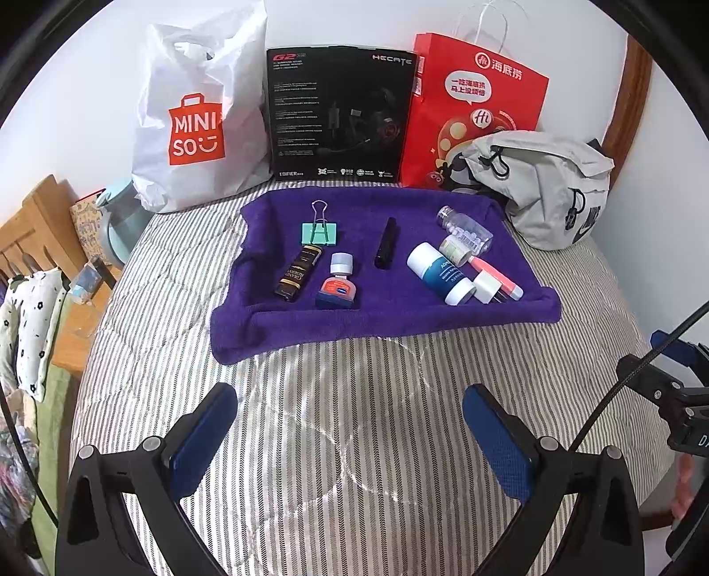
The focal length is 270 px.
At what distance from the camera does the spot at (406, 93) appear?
299 mm

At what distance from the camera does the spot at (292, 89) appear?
288 mm

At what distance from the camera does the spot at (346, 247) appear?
326 mm

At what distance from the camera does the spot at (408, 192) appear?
358 mm

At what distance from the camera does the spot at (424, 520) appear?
165 mm

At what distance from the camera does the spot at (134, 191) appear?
341 mm

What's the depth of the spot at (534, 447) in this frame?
63 mm

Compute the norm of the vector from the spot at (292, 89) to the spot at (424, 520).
518 mm

